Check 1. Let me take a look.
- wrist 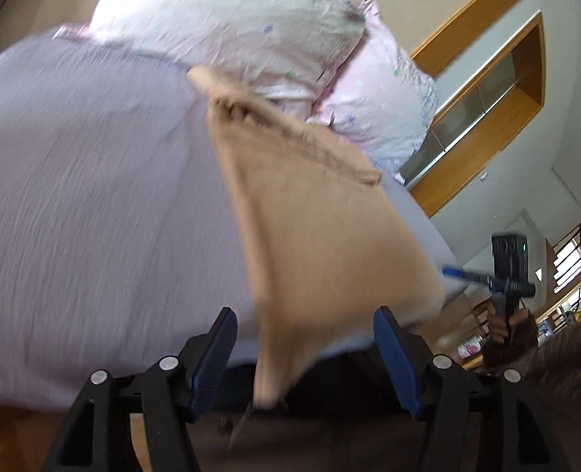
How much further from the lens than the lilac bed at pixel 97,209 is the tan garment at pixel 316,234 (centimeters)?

11.6 cm

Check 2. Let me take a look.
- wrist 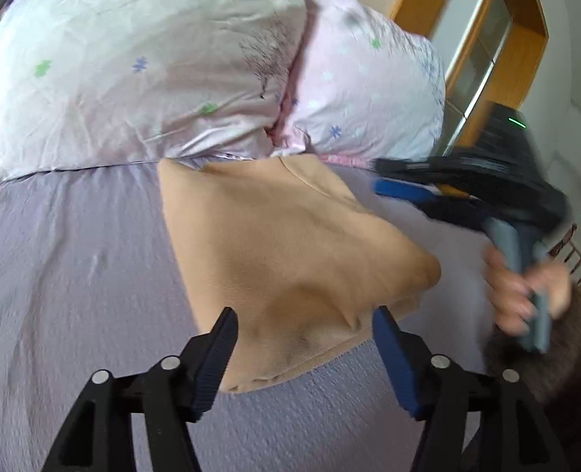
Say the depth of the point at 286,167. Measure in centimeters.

30.8 cm

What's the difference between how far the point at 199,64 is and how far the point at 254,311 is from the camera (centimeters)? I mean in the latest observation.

11.5 cm

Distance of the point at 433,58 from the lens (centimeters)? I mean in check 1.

65.8 cm

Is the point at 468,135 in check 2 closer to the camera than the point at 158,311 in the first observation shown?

no

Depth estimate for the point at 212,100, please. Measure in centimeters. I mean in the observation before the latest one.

26.0 cm

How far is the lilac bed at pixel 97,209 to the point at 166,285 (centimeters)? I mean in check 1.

6.0 cm

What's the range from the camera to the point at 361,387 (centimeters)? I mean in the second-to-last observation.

22.3 cm

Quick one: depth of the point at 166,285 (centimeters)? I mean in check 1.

11.4 cm

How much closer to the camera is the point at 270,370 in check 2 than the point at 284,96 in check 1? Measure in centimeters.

35.0 cm

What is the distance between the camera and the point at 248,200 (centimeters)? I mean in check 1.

19.4 cm

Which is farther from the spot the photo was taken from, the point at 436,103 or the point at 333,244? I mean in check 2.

the point at 436,103

